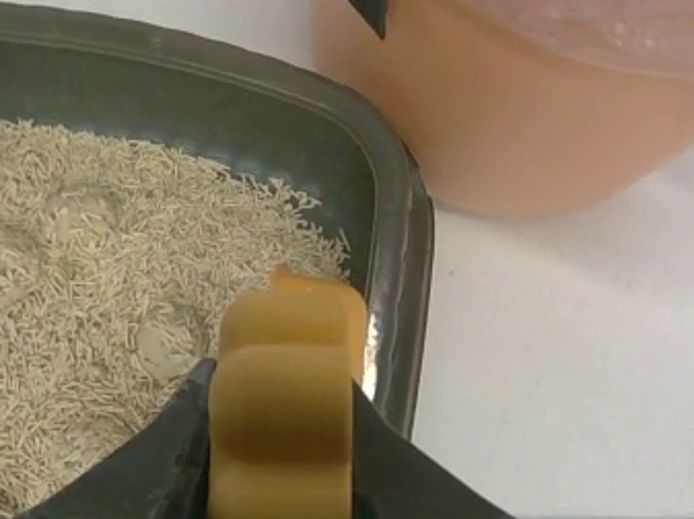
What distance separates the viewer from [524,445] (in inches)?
15.64

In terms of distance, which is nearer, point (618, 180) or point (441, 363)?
point (618, 180)

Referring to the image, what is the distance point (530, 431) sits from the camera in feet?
1.312

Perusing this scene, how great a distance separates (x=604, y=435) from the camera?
1.328 feet

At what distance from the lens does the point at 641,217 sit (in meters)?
0.445

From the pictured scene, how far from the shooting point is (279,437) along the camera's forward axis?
89 mm

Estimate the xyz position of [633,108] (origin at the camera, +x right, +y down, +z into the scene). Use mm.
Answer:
(99, -52, 287)

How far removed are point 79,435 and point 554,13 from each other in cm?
25.2

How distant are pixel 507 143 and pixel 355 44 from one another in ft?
0.244

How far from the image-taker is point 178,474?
0.297 feet

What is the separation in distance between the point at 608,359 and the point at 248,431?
359 millimetres

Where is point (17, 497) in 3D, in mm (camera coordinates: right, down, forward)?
(-141, 102, 330)

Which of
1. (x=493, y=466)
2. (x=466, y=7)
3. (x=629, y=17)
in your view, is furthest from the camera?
(x=493, y=466)

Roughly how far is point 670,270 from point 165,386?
270 mm

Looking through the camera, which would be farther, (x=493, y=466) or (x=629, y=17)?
(x=493, y=466)

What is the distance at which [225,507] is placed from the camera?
89 mm

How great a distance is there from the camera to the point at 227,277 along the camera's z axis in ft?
1.258

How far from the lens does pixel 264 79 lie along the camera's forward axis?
309mm

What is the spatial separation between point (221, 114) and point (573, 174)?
6.29 inches

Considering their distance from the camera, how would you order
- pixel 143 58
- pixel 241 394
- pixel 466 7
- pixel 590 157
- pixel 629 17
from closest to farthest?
pixel 241 394
pixel 629 17
pixel 466 7
pixel 143 58
pixel 590 157

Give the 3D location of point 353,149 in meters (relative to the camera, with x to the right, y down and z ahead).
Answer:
(0.002, -0.043, 0.319)

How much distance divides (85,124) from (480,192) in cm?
20.0
